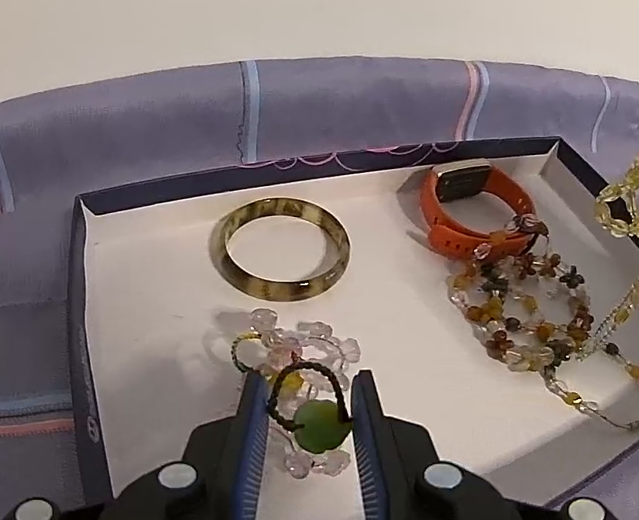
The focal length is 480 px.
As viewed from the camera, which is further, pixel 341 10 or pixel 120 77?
pixel 341 10

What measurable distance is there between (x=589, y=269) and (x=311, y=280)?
0.546ft

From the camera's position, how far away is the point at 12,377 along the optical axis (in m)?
0.162

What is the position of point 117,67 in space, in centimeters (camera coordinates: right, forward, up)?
(-12.1, 25.1, 11.6)

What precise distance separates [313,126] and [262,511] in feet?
0.763

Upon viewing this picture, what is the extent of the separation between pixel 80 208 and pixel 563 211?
0.282 metres

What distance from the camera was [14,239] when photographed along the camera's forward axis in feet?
0.682

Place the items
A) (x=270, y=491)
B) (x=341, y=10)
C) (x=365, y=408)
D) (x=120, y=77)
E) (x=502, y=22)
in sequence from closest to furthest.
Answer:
(x=365, y=408), (x=270, y=491), (x=120, y=77), (x=341, y=10), (x=502, y=22)

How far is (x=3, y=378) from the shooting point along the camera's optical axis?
0.161m

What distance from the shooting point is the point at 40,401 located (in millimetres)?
158

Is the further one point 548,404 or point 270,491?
point 548,404

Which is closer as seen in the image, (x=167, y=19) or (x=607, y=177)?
(x=167, y=19)

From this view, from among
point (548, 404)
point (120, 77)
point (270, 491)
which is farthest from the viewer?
point (120, 77)

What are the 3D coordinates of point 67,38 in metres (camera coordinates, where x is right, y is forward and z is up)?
(-0.145, 0.226, 0.129)

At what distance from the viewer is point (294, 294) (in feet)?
0.669

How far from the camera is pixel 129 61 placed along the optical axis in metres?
0.252

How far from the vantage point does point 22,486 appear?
0.437 feet

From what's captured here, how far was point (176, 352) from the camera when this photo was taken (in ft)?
0.595

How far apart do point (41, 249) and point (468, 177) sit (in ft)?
0.758

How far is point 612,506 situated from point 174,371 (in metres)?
0.190

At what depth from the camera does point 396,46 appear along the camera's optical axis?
12.08 inches

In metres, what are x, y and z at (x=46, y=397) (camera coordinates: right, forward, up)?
(-0.108, 0.160, -0.054)

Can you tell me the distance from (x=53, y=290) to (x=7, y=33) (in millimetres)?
155
